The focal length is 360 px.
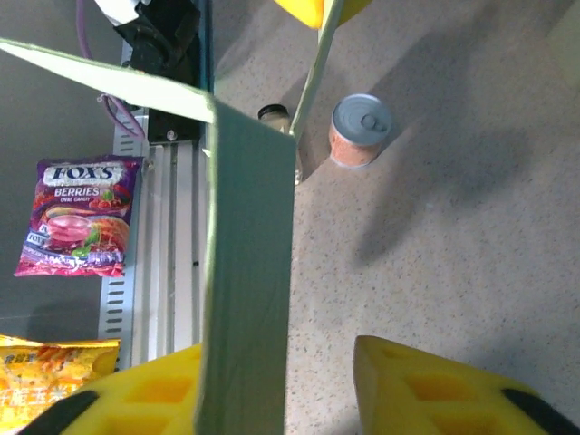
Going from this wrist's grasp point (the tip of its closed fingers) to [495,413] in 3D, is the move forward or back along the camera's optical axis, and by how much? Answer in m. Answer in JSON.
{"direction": "back", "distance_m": 0.037}

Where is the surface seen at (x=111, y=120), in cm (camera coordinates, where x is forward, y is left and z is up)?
(50.8, 25.9, 14.4)

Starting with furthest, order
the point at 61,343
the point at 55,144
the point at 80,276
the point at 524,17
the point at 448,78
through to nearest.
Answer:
the point at 524,17 > the point at 448,78 > the point at 55,144 > the point at 80,276 > the point at 61,343

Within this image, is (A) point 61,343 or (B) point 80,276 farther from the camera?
(B) point 80,276

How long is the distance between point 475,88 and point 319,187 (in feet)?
0.971

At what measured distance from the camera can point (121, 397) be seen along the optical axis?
6.2cm

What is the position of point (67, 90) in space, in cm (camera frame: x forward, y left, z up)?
(52.2, 33.3, 19.5)

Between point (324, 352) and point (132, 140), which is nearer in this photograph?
point (324, 352)

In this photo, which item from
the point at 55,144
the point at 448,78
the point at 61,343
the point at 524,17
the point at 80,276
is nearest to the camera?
the point at 61,343

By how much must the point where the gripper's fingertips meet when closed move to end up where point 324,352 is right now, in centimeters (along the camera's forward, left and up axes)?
(31.9, -3.8, -11.8)

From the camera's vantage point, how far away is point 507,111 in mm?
526

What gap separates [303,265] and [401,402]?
38.5 cm

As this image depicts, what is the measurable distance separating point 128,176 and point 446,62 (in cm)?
50.2

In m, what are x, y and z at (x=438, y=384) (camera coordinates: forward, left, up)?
(0.070, -0.029, -0.033)

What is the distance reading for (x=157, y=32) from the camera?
1.268ft

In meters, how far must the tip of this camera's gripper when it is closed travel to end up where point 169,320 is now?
0.368

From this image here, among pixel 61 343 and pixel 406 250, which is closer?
pixel 61 343

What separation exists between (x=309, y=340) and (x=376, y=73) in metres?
0.403

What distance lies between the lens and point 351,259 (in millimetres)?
448

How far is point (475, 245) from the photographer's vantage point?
45.8 cm

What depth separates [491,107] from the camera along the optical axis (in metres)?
0.528

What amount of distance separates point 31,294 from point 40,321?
1.43 inches

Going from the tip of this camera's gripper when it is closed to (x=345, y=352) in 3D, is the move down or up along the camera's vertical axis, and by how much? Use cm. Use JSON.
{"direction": "down", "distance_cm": 11.9}

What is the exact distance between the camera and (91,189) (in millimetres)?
433

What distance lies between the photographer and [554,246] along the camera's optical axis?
459 millimetres

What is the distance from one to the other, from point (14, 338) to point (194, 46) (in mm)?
448

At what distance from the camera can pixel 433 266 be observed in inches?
17.61
